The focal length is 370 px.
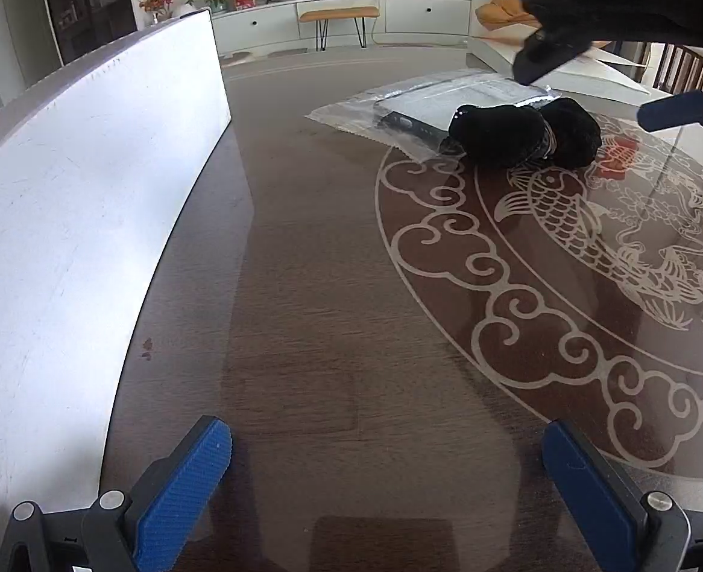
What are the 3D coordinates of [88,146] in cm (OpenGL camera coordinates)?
(-10.5, 5.7, -11.2)

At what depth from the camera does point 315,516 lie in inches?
3.81

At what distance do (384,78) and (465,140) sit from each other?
0.189 metres

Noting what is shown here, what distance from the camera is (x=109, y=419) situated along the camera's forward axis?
11.8 cm

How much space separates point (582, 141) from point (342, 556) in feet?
0.821

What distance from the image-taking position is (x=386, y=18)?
83.59 inches

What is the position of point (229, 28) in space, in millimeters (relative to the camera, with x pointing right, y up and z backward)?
(-922, 1875, -2123)

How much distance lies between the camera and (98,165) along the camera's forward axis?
0.394 feet

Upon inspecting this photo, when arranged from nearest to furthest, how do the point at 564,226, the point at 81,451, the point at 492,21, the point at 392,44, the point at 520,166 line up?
1. the point at 81,451
2. the point at 564,226
3. the point at 520,166
4. the point at 492,21
5. the point at 392,44

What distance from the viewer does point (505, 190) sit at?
0.192m

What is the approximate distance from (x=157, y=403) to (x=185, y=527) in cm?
6.3

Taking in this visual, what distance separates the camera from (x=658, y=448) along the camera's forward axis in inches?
3.68

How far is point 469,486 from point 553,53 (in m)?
0.167

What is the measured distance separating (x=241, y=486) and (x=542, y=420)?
0.341ft

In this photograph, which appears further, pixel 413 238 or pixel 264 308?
pixel 413 238

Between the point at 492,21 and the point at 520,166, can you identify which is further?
the point at 492,21

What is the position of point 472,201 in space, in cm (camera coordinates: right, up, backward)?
(6.4, 4.6, -18.6)

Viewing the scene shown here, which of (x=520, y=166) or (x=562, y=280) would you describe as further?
(x=520, y=166)

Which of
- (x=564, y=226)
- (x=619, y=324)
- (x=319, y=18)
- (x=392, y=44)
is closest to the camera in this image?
(x=619, y=324)

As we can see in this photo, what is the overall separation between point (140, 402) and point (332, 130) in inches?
8.29

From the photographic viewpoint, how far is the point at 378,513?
96 millimetres

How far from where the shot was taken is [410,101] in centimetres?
24.8

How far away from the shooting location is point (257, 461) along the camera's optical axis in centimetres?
10.9
